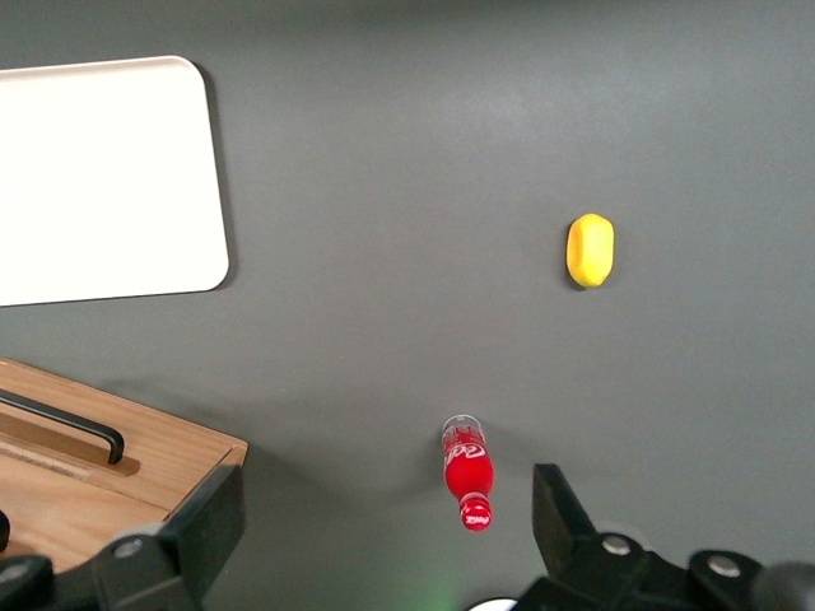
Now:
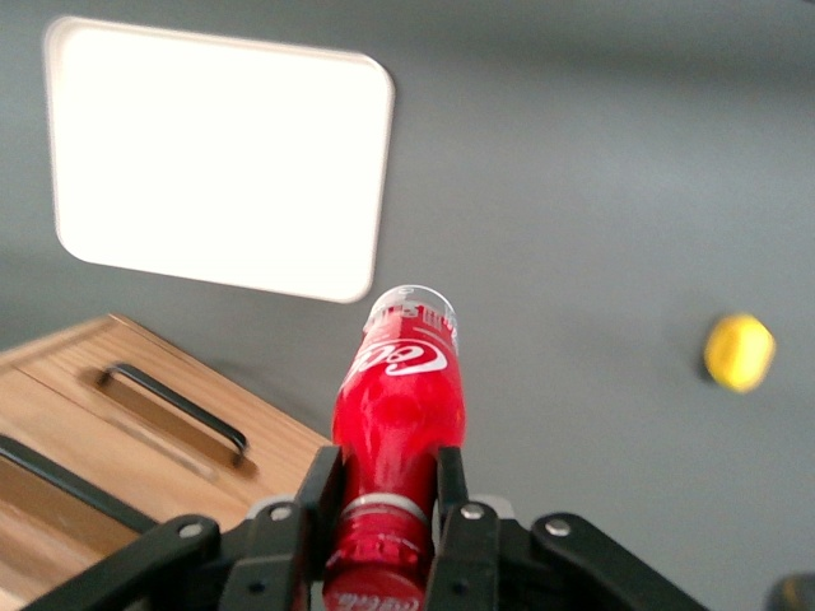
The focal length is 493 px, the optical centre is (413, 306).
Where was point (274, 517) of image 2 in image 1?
on the gripper
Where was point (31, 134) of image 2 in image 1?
out of view
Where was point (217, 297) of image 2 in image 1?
[91, 316]
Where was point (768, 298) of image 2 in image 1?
[607, 195]
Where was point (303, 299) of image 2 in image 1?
[174, 299]
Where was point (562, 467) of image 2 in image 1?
[466, 410]
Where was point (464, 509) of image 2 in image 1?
on the gripper
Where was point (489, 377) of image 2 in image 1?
[369, 334]
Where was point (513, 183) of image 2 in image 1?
[339, 142]
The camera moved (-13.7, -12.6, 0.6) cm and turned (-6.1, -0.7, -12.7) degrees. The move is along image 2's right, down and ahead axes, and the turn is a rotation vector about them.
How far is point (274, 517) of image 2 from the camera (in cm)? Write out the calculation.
Match in image 1: it moves with the camera, so can't triangulate
Depth ≈ 10.7 cm
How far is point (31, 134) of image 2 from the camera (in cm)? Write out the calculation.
Match in image 1: out of view, so can't triangulate
Depth ≈ 55.0 cm
